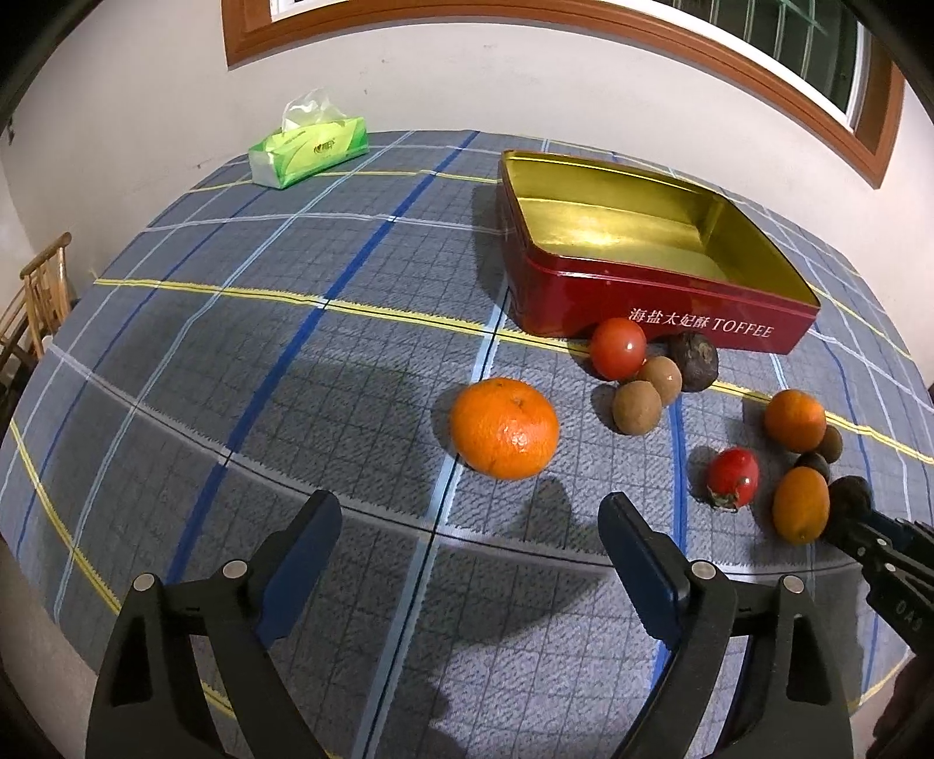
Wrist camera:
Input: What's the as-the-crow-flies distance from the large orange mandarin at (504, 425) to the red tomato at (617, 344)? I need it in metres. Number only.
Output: 0.076
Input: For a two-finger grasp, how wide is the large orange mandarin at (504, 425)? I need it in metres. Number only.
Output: 0.040
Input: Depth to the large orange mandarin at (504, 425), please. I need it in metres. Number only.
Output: 0.123
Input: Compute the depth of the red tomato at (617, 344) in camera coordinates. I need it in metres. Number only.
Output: 0.158
